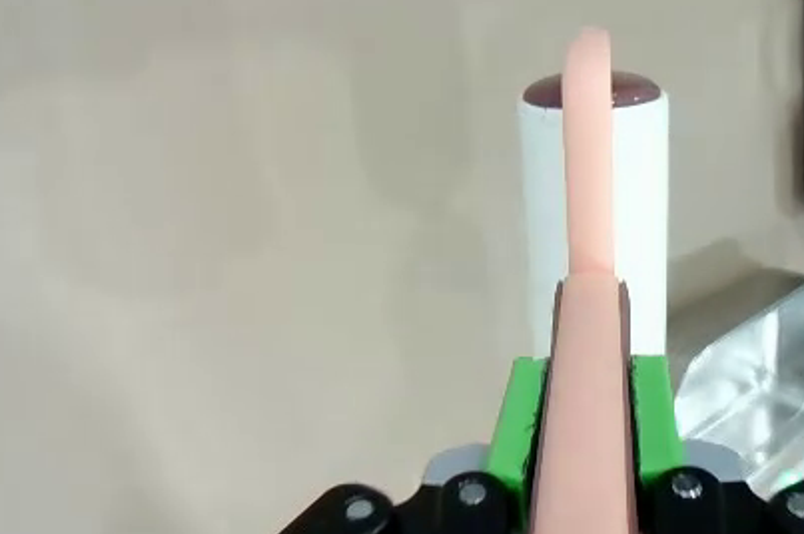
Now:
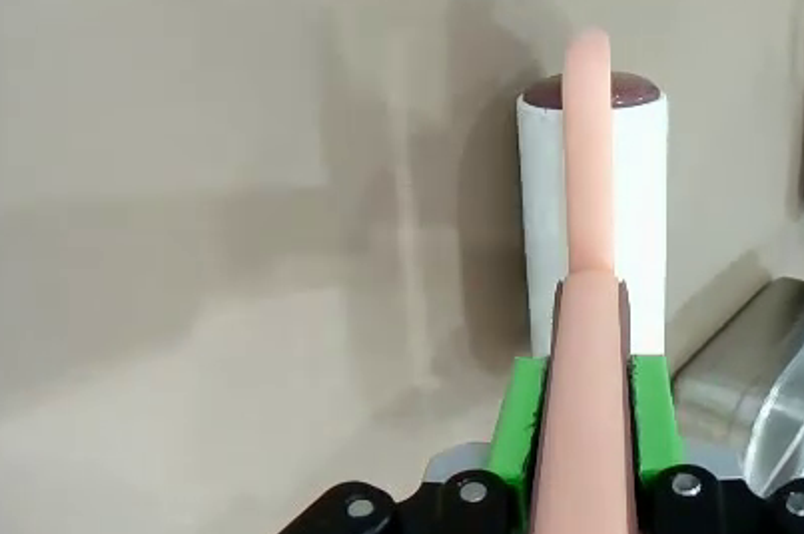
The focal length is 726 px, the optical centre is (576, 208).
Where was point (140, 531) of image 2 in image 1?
[139, 360]
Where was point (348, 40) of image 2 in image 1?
[285, 58]
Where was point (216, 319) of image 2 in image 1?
[197, 228]
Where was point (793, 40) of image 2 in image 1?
[764, 49]
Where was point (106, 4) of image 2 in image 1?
[130, 42]
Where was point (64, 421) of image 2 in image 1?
[97, 278]
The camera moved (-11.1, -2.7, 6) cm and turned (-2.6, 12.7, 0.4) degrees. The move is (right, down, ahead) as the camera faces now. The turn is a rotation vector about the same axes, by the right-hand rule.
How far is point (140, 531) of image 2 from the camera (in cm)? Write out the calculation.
Same point in image 1: (139, 360)
Lens distortion: too large to triangulate
Depth ~ 13.9 cm
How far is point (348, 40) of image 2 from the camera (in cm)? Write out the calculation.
Same point in image 1: (285, 58)
Lens distortion: too large to triangulate
Depth ~ 16.7 cm
